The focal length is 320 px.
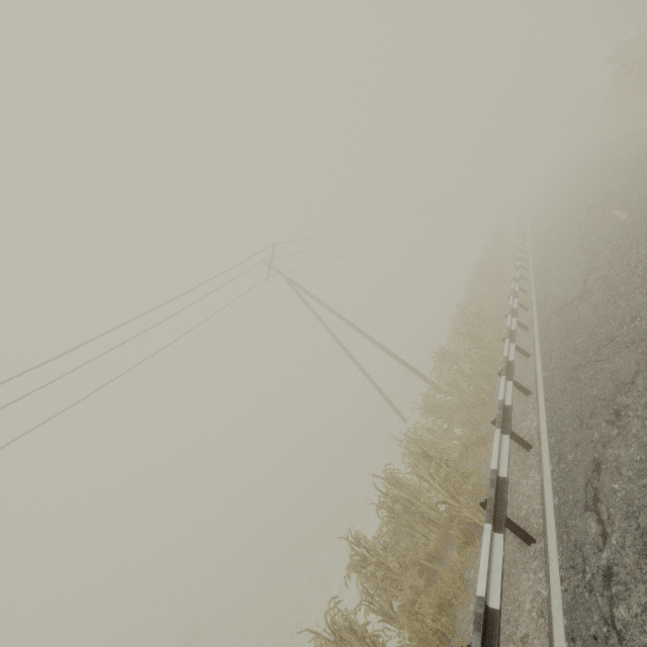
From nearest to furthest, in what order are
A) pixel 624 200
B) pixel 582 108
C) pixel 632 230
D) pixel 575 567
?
pixel 575 567, pixel 632 230, pixel 624 200, pixel 582 108

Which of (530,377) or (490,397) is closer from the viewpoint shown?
(530,377)

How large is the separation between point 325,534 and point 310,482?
1373 inches

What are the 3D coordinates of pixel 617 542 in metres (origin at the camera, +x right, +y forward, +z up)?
(3.32, 3.66, -2.47)

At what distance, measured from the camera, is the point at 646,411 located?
444cm

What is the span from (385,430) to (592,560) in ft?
78.2

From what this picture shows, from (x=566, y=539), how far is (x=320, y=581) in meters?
14.9

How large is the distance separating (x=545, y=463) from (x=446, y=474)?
7.24ft

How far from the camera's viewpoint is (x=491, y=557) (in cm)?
427

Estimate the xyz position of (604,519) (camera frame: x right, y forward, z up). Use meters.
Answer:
(3.45, 3.98, -2.41)

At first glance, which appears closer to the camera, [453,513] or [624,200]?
[453,513]

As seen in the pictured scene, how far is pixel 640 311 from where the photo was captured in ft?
19.7

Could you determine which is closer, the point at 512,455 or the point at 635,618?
the point at 635,618

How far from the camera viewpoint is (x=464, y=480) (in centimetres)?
731

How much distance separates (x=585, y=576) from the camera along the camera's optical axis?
3.73 m

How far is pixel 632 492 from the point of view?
3873 mm

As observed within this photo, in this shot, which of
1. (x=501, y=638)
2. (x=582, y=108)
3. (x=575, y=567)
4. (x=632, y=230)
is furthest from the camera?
(x=582, y=108)

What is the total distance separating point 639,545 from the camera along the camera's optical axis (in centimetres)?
343

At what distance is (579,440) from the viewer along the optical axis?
5.26 meters

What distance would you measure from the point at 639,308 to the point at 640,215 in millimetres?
4685

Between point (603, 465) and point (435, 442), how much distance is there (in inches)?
233
